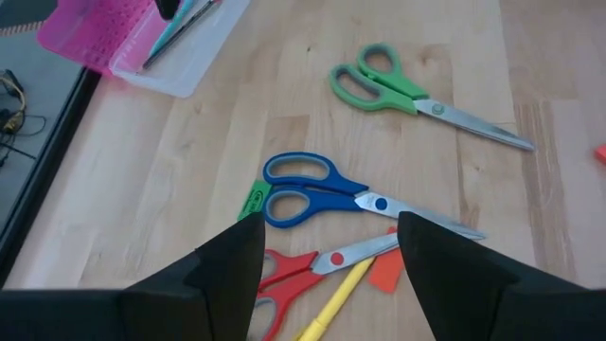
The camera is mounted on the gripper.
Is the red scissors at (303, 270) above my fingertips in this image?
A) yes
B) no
B)
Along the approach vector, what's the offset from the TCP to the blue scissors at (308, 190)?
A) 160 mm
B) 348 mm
A)
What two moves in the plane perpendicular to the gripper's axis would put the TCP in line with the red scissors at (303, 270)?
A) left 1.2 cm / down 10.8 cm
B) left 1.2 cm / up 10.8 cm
A)
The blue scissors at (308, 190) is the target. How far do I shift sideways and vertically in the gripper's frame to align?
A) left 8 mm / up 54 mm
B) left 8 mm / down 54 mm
B)
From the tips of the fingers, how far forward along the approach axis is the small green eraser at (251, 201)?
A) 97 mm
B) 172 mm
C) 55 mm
B)
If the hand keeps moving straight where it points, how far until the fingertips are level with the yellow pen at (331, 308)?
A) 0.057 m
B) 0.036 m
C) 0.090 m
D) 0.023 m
C)
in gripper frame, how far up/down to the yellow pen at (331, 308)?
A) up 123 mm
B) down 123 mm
B)
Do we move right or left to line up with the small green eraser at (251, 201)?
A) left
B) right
A)
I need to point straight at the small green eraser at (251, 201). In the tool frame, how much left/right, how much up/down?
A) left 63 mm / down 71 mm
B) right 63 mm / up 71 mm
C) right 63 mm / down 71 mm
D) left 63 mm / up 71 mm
A)
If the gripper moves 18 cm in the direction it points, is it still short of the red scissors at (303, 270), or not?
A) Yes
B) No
B)
